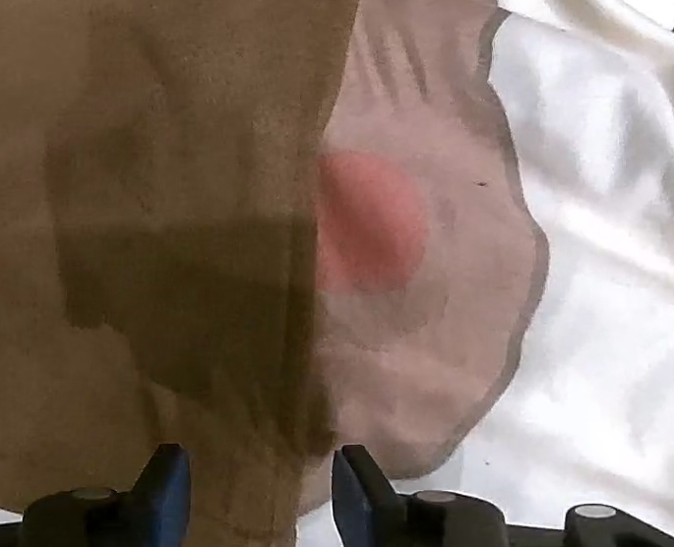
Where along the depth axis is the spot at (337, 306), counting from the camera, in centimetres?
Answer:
Approx. 18.7 cm
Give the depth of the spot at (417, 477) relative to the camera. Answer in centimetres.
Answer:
Approx. 19.1 cm
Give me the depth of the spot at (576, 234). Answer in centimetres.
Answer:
Approx. 18.1 cm
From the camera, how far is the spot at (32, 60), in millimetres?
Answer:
Approx. 178 mm
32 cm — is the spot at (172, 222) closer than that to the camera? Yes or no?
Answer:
Yes
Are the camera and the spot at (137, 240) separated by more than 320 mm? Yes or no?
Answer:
No
